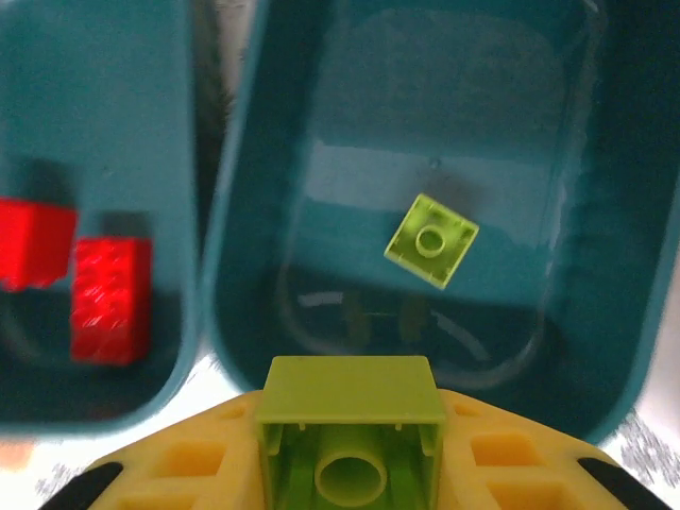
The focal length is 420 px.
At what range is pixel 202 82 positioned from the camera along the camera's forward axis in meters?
0.181

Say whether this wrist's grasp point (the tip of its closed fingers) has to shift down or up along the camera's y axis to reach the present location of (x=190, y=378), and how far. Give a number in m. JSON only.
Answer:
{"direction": "down", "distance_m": 0.033}

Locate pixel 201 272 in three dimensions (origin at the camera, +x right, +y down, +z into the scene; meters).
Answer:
(-0.055, 0.007, 0.161)

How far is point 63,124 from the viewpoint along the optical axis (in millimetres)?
234

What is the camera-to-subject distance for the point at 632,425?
20.4 cm

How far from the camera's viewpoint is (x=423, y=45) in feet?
0.696

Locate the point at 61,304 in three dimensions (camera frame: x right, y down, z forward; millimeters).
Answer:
(-161, 28, 234)

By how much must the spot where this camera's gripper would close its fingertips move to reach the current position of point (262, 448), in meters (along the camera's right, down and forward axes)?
(-0.015, -0.002, -0.021)

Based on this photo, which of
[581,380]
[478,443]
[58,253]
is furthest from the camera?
[58,253]

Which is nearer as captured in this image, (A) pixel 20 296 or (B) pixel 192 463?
(B) pixel 192 463

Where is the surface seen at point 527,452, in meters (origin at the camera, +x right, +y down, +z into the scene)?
(0.031, 0.034, 0.070)

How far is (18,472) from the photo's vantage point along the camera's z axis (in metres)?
0.241

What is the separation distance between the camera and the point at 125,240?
211 mm

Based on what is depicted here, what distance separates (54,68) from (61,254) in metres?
0.107

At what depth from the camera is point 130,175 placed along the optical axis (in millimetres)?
230

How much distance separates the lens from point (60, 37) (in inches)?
9.20

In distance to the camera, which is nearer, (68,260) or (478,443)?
(478,443)

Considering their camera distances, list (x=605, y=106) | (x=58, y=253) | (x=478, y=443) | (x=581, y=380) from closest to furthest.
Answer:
(x=478, y=443) → (x=581, y=380) → (x=605, y=106) → (x=58, y=253)

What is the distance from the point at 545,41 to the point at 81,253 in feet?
0.850

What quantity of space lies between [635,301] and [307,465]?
134 millimetres

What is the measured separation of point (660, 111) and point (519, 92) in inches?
2.58

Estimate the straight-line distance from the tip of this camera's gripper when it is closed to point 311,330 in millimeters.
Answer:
126

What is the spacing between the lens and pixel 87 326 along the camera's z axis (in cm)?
21.2

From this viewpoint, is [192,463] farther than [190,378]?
No

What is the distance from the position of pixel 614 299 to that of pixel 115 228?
0.805 ft

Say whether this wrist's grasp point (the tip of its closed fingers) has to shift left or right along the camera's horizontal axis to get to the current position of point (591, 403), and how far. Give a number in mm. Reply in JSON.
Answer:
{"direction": "right", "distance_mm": 91}

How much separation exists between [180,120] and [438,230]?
119mm
